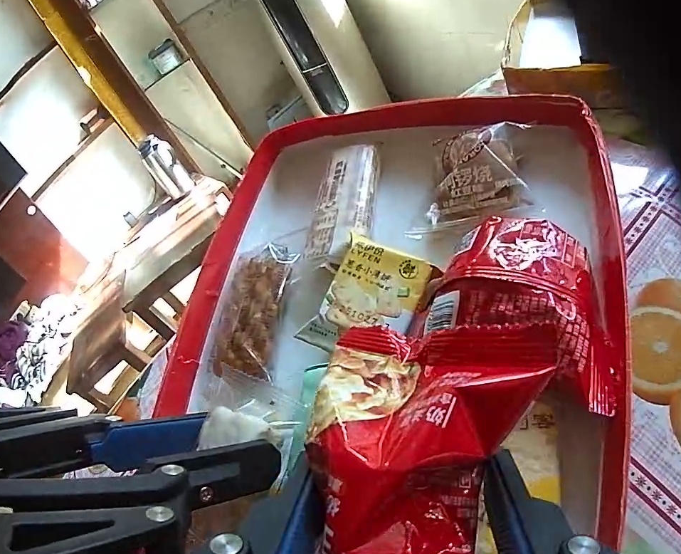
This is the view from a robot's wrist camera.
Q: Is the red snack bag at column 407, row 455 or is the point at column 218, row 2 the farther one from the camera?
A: The point at column 218, row 2 sits farther back.
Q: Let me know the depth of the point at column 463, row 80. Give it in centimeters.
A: It's roughly 168.4 centimeters from the lens.
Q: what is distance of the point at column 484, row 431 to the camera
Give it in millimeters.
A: Around 92 millimeters.
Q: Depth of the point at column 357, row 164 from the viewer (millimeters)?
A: It's 245 millimeters away.
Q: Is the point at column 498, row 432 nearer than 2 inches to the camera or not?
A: no
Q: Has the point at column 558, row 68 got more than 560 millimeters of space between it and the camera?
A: no
